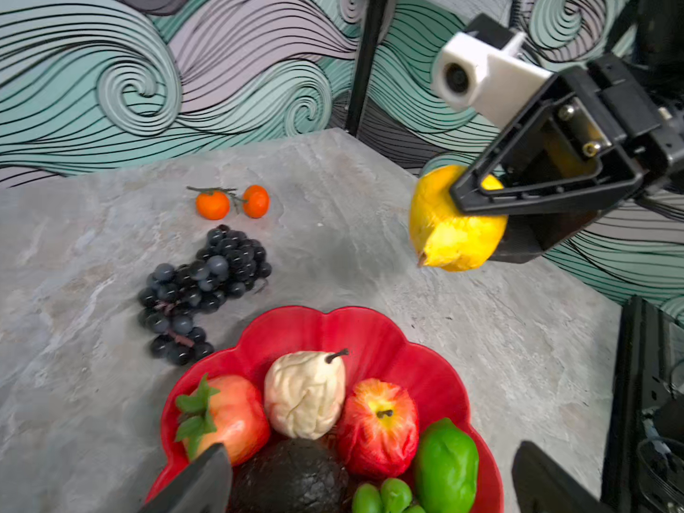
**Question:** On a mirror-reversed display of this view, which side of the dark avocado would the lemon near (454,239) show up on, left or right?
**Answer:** left

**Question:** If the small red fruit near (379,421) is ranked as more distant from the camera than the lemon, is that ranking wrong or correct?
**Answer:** correct

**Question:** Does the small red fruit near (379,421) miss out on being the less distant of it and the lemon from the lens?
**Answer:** yes

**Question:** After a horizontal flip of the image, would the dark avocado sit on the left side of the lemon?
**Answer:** no

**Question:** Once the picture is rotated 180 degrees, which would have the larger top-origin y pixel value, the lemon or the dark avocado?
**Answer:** the lemon

